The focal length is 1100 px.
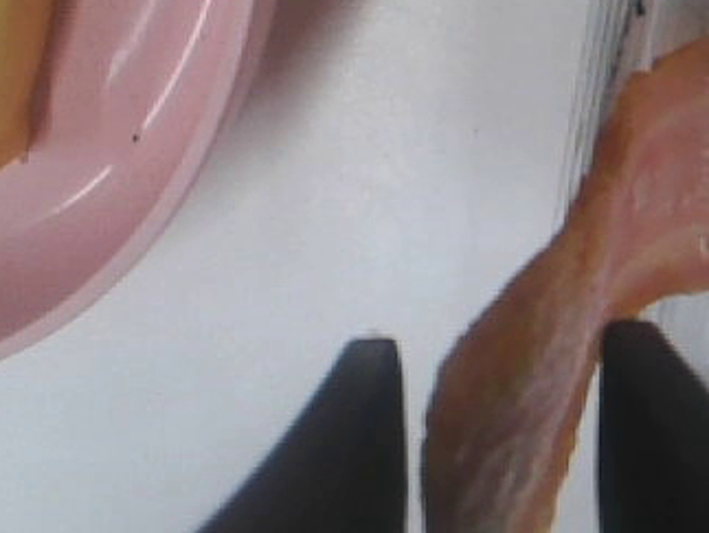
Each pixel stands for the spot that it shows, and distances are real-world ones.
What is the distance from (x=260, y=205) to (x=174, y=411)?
2.05 inches

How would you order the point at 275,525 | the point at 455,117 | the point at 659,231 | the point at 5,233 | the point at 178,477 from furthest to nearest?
the point at 178,477 → the point at 5,233 → the point at 455,117 → the point at 659,231 → the point at 275,525

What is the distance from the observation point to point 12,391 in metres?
0.245

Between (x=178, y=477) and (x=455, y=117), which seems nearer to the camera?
(x=455, y=117)

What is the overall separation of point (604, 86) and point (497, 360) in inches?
3.49

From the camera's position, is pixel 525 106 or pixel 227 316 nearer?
pixel 525 106

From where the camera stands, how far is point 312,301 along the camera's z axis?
0.701 feet

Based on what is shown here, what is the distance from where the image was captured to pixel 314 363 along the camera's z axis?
220mm

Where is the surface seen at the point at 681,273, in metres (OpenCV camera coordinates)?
(0.051, 0.001, 0.170)

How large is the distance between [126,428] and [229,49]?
10.8 cm

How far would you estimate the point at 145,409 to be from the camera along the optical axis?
237mm

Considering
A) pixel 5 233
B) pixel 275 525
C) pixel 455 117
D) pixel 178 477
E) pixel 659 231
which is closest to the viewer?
pixel 275 525

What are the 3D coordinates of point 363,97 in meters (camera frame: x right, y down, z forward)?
(0.001, -0.029, 0.191)

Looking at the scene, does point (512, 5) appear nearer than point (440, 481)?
No

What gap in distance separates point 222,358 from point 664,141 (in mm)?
105

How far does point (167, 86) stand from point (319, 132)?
0.027 meters

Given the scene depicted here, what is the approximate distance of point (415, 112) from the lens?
0.190 m

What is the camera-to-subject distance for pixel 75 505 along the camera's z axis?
254 millimetres

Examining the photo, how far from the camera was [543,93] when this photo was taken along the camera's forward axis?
0.594ft

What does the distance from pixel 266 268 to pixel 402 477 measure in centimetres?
10.2

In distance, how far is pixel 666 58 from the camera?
156mm

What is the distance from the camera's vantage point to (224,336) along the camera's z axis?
0.223 m

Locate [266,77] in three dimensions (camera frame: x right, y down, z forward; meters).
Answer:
(-0.016, -0.033, 0.195)
